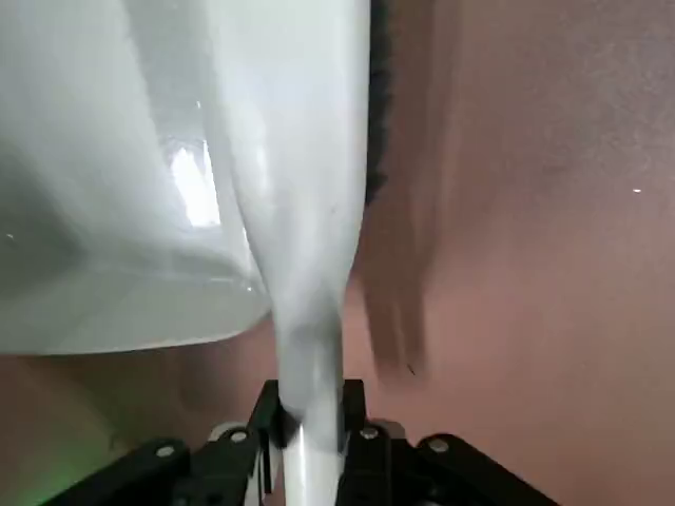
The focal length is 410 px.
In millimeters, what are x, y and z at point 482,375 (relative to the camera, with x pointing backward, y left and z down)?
(-224, -79, 67)

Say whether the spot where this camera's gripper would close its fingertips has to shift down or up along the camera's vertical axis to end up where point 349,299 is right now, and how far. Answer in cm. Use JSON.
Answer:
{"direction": "up", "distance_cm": 3.3}

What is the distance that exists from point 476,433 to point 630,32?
0.219 m

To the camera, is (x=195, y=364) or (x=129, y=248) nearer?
(x=129, y=248)

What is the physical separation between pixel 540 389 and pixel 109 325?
0.229 meters

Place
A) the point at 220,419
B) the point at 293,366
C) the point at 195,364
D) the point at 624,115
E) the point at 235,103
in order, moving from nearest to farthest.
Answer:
the point at 235,103
the point at 293,366
the point at 624,115
the point at 195,364
the point at 220,419

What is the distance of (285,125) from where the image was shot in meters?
0.110

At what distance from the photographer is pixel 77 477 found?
0.295 metres

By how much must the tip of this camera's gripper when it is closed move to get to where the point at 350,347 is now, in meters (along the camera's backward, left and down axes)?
(-0.060, -0.015, -0.006)

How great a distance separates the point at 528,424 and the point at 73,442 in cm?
29.5

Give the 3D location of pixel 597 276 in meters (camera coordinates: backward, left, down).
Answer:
(-0.187, -0.120, 0.010)

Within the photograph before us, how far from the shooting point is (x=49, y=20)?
0.481ft

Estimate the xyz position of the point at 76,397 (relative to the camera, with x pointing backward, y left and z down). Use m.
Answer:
(-0.248, 0.161, 0.088)

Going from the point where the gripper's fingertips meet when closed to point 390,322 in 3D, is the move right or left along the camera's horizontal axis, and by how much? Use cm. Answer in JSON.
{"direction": "right", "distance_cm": 3.5}

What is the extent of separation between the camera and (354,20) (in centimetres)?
10.5

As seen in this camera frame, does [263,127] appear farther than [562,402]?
No

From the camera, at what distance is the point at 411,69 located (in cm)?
14.4

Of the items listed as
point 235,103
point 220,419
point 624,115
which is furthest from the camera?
point 220,419

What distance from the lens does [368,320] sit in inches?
8.13

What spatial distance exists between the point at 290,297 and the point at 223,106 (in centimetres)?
5.7

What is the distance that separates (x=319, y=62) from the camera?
105 mm

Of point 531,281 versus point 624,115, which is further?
point 531,281

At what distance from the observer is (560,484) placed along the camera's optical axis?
277 millimetres

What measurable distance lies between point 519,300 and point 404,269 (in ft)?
0.195

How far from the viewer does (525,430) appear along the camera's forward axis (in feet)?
0.813

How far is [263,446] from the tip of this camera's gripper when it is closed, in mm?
43

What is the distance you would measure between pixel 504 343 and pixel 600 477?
148 mm
